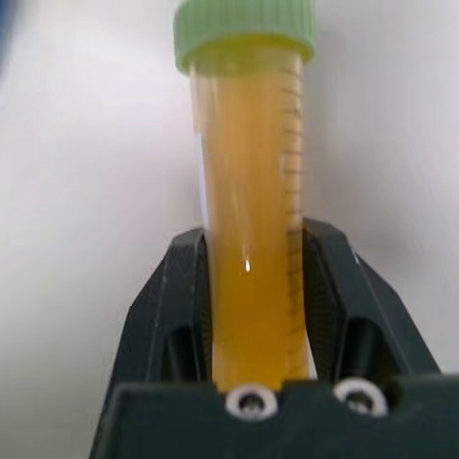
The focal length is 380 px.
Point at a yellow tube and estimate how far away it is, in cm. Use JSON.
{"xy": [246, 78], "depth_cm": 8.0}
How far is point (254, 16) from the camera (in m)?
0.08
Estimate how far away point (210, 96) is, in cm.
8.4
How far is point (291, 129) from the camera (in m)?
0.09
